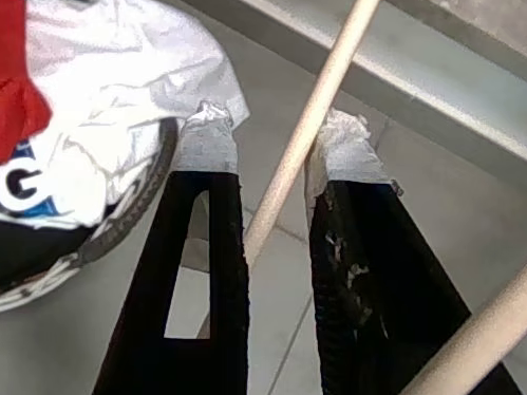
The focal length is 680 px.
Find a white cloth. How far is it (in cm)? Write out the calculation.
Location: (128, 61)
Edges: (27, 223), (169, 6)
Size in pixels = √((169 - 27)² + (223 - 6)²) = 259 px
True size ≈ 21.9 cm
Depth = focal length × true size / size in pixels = 680 × 21.9 / 259 = 57.5 cm
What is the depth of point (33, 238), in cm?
54.9
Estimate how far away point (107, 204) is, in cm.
54.9
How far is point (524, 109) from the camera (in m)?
0.894
